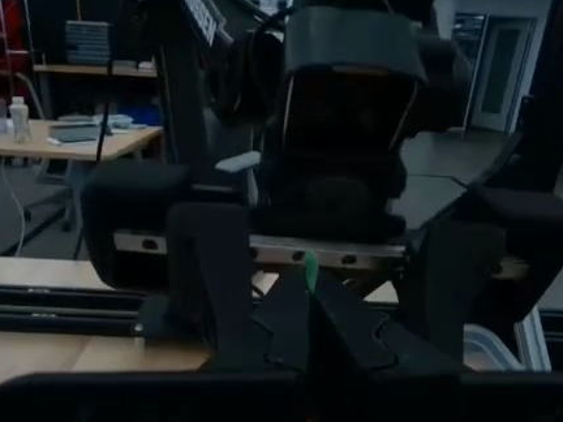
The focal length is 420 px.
### Estimate the distance between the camera and the point at x=365, y=304. Answer in mm. Format: JSON
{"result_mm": 81}

### Please verify whether the lens is less than 260 millimetres from the point at x=7, y=373. Format: JSON
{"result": false}

### Determine the additional camera distance of the point at x=507, y=65 over the point at x=265, y=223. Answer in mm. Format: JSON
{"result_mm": 4537}

### Is the point at x=353, y=373 further back in the scene than the point at x=476, y=126? Format: JSON
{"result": false}

### how far is the point at x=265, y=223 from the point at x=330, y=177 in real life
Answer in mm. Format: JSON
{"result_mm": 33}

### How far is the point at x=330, y=177 from me, looking through this camera, in mm? Format: JSON
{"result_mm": 177}

### What distance is there between the point at x=7, y=373 and the point at x=476, y=126, in mm? Format: JSON
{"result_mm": 5383}

